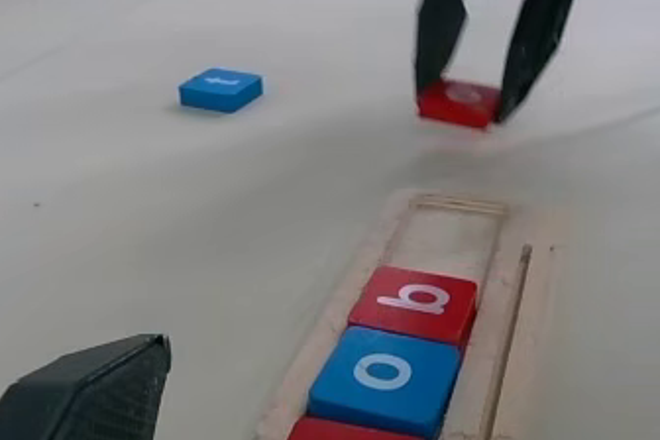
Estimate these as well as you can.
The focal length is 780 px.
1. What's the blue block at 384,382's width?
approximately 3.2 centimetres
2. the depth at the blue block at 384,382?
approximately 18.4 centimetres
